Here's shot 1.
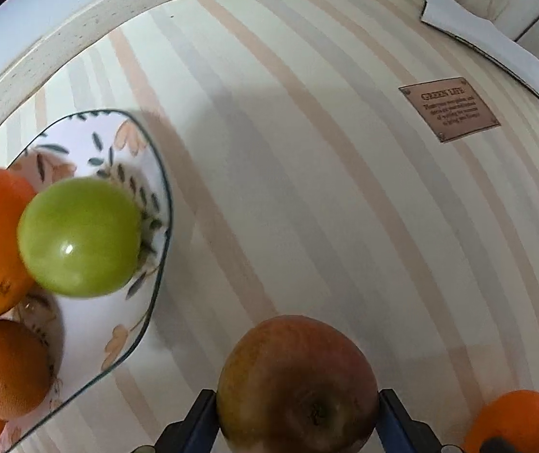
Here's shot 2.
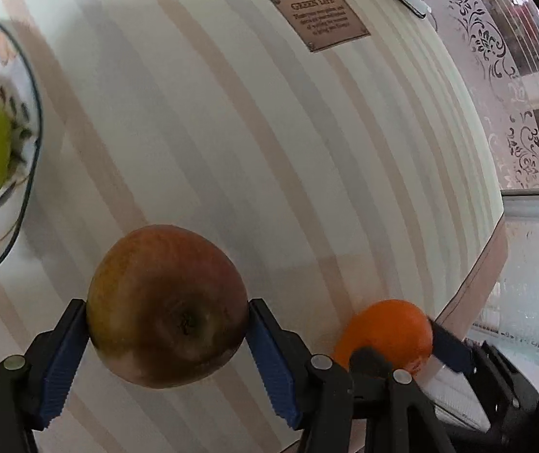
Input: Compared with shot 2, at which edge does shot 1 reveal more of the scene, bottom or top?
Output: top
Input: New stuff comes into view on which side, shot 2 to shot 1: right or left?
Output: left
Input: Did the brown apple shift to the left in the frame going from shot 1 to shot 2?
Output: yes
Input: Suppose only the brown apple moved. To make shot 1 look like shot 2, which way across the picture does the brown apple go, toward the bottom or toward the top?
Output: toward the top
